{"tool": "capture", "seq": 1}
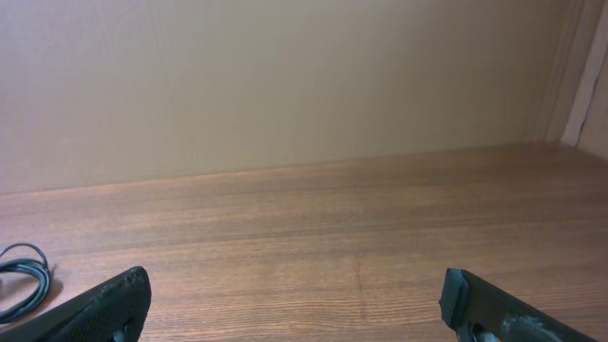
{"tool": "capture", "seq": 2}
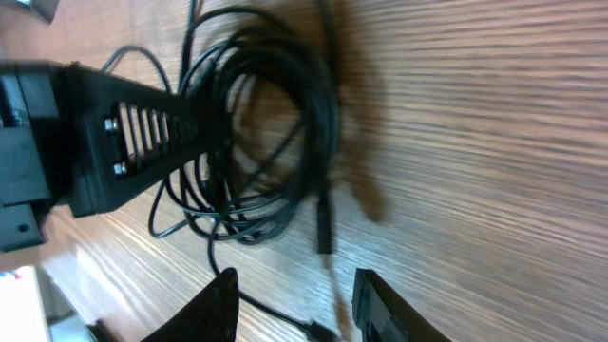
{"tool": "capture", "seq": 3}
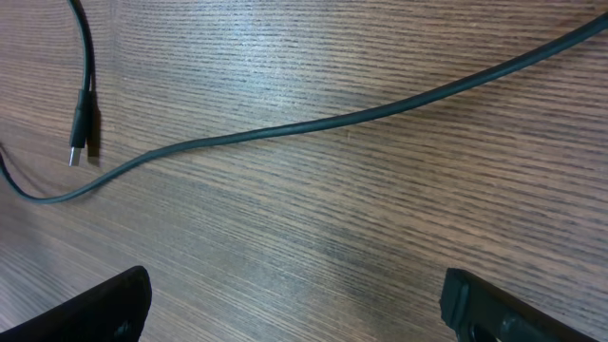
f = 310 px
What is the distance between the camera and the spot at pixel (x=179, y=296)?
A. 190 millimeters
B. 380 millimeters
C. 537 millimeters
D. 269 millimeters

A

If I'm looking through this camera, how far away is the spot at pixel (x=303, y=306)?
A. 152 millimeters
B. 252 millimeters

A

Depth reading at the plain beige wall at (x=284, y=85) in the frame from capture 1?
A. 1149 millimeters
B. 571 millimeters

B

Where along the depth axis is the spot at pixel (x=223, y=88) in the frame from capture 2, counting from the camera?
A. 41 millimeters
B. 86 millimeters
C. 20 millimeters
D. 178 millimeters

D

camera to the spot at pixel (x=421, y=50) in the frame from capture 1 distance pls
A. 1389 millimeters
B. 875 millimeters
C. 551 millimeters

C

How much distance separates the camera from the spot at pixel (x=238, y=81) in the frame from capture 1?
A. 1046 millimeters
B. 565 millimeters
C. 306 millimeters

B

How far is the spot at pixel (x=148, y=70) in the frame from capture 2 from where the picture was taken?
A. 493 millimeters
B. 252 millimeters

B

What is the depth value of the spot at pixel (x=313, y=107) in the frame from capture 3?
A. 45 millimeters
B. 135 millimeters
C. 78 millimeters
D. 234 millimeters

B

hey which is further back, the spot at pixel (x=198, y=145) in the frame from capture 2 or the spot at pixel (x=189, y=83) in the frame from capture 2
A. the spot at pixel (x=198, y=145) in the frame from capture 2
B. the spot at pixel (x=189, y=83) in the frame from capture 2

B

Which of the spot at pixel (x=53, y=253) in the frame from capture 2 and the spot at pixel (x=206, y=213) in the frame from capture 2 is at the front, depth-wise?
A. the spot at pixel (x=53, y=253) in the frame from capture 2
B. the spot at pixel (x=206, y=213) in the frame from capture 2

B

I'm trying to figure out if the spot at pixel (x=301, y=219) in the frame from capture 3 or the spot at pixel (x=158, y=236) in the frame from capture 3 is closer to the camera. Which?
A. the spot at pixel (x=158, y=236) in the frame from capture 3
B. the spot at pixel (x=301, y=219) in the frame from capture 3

B

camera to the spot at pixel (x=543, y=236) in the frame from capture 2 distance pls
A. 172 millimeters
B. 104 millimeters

B

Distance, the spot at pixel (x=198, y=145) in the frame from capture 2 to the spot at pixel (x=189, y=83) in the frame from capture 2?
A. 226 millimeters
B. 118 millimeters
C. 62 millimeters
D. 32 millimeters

C

